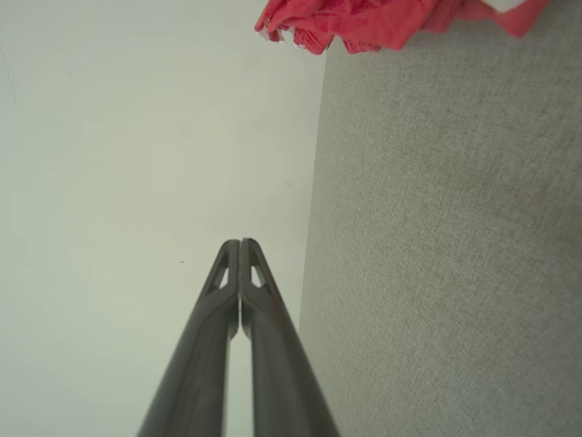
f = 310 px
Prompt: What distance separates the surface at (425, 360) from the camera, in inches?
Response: 8.2 in

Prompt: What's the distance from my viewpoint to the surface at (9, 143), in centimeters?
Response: 42.5 cm

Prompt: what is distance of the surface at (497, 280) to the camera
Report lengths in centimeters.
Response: 16.3 cm

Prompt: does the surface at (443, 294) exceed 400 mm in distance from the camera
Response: no

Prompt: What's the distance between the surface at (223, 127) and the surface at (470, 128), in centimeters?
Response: 39.6 cm

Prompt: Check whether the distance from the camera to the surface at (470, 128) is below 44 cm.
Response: yes

